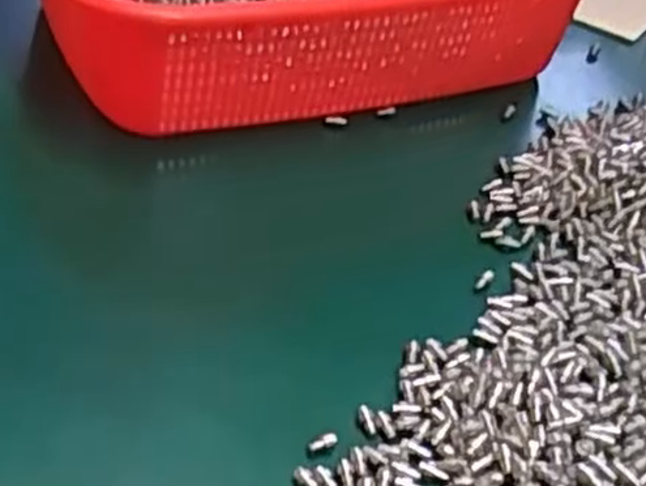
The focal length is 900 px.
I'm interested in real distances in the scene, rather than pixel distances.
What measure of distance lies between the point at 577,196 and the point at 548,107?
8.6 centimetres

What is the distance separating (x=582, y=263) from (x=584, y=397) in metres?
0.078

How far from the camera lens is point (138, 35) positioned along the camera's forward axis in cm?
34.9

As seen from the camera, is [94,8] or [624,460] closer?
[624,460]

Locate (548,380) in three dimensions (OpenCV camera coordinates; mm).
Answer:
(76, 47, 315)

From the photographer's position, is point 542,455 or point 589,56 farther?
point 589,56

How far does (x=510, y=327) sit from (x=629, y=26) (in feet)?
0.938

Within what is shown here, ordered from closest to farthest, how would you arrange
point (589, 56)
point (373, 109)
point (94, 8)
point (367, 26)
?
point (94, 8) < point (367, 26) < point (373, 109) < point (589, 56)

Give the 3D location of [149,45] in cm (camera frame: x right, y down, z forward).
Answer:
(-6.9, -7.8, 35.2)

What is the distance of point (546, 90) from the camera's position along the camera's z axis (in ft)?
1.580

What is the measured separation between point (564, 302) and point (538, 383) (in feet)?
0.171

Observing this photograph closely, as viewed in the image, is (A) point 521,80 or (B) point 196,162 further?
(A) point 521,80

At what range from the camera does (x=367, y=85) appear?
0.421 metres

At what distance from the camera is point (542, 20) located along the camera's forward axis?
43.4cm

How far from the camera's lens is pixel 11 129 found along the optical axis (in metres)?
0.412

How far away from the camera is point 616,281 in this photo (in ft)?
1.205

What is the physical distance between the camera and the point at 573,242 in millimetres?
384

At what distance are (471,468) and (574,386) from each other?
0.176 ft

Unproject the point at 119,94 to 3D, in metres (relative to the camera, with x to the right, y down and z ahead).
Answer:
(-0.089, -0.064, 0.387)

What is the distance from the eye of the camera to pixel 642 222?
1.279 feet

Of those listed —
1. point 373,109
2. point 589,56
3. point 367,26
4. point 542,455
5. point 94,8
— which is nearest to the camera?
point 542,455

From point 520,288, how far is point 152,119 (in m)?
0.171

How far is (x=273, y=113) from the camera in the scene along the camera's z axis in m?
0.412
